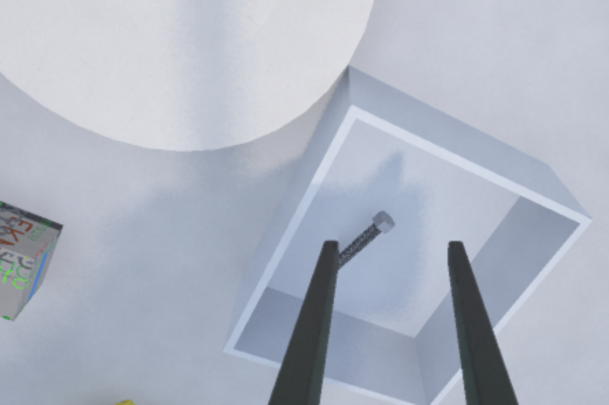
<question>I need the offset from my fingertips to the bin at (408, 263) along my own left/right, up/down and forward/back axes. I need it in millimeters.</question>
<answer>right 12, down 103 and forward 130</answer>
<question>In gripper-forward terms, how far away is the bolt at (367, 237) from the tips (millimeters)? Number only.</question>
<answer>118</answer>
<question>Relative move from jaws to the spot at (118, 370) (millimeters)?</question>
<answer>left 196, down 192 and forward 113</answer>
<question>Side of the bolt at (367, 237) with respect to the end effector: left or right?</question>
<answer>left</answer>
